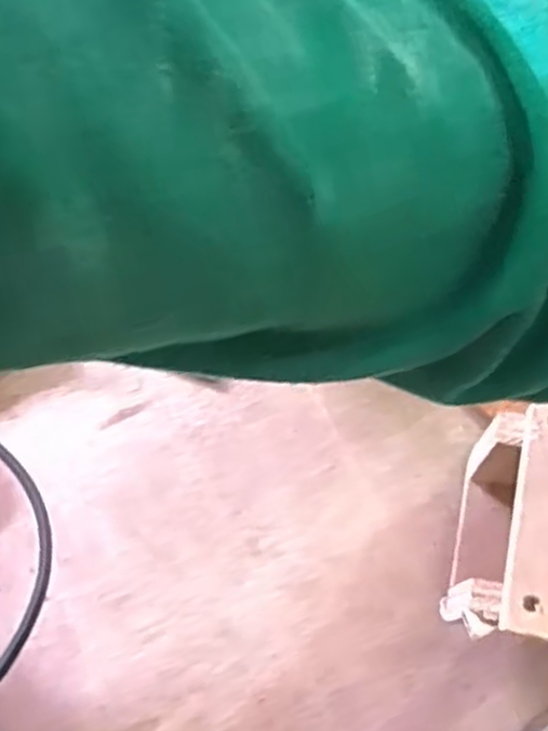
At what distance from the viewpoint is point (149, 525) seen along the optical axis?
1.767ft

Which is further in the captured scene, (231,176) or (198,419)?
(198,419)

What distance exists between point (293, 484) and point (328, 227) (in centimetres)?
40.5

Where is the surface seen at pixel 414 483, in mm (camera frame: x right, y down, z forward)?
(95, 79, 524)

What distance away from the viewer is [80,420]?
0.57 m

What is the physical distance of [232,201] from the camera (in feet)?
0.44

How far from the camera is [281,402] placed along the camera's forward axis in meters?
0.55

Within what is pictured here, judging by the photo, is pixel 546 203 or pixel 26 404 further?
pixel 26 404

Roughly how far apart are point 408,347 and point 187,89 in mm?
98

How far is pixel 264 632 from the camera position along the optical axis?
50.9 cm

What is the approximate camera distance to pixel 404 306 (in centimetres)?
18.4

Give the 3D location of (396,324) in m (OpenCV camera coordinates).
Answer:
(0.030, -0.010, 0.192)

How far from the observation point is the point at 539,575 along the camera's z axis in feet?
1.10

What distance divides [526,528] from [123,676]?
0.961 ft

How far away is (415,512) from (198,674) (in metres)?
0.17

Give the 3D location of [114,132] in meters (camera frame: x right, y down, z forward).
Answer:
(-0.023, -0.034, 0.120)

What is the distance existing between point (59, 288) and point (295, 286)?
4.3 cm

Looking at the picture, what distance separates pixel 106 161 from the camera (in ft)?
0.40

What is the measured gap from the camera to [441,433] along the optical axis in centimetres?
53.1

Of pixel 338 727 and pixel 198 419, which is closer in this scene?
pixel 338 727

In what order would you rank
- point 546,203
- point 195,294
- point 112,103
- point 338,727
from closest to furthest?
point 112,103 → point 195,294 → point 546,203 → point 338,727

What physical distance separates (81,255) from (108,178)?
0.01 meters

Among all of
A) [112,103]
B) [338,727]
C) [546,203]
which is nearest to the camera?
[112,103]
